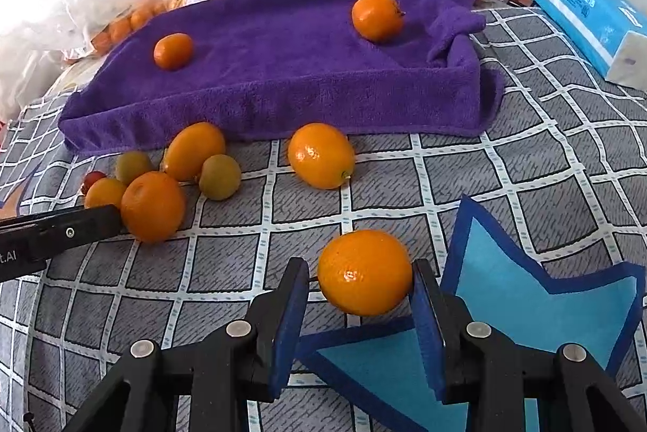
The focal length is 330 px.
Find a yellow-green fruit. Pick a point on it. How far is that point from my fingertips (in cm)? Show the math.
Where the fingertips would meet: pixel (361, 275), depth ≈ 12.9 cm
Yellow-green fruit: pixel (221, 171), depth ≈ 16.5 cm
Ahead = object depth - fingertip depth = 16.5 - 12.9 = 3.6 cm
Right of the fingertips ≈ -7.5 cm
Down from the fingertips ≈ -4.4 cm
Total distance = √(ahead² + right² + down²) = √(3.6² + (-7.5)² + (-4.4)²) = 9.4 cm
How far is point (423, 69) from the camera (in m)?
0.169
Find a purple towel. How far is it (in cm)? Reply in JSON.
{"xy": [279, 56], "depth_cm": 25.4}
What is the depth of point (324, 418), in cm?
9.8
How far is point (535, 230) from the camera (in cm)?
14.0
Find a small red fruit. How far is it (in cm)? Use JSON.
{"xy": [94, 176], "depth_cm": 17.4}
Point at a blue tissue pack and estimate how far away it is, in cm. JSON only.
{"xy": [578, 8], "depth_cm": 21.2}
